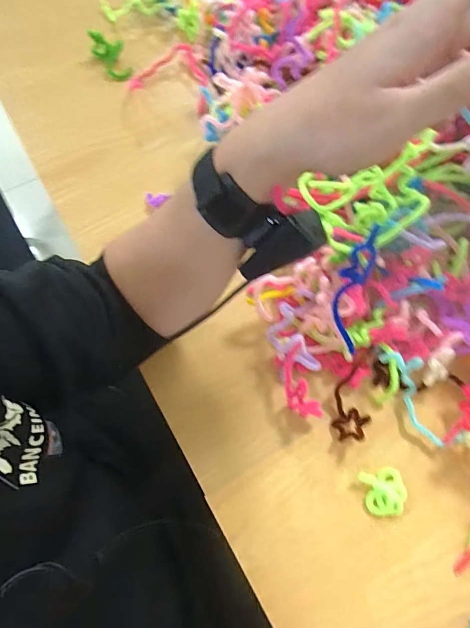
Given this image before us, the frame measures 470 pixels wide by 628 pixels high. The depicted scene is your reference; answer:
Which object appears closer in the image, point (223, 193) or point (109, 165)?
point (223, 193)

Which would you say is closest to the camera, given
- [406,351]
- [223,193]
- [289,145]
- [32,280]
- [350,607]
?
[289,145]

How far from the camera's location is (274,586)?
357mm

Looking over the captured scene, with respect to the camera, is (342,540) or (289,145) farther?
(342,540)

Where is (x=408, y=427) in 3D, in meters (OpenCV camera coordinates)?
(0.185, 0.121, 0.407)

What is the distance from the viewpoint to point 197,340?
43.6cm

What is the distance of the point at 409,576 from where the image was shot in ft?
1.179

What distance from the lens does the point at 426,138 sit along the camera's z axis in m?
0.364

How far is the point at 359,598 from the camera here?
13.88 inches

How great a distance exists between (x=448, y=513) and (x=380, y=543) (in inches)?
3.12

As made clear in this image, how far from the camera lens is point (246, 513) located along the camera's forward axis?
0.378 meters

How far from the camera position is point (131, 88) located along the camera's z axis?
1.898 ft

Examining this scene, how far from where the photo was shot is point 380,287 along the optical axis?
0.412 meters

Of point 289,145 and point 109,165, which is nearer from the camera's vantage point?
point 289,145

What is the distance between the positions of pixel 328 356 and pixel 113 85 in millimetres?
517

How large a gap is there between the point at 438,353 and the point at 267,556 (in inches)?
10.37

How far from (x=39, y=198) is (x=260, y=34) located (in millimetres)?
1361

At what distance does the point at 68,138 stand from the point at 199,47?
0.806 ft

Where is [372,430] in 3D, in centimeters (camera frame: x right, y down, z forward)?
(14.5, 12.3, 40.4)

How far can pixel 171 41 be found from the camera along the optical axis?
0.633 metres

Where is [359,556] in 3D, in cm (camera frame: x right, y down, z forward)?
(11.9, 23.2, 36.5)

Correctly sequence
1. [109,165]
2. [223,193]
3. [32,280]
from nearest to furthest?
[223,193]
[32,280]
[109,165]

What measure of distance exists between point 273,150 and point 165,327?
0.191 meters
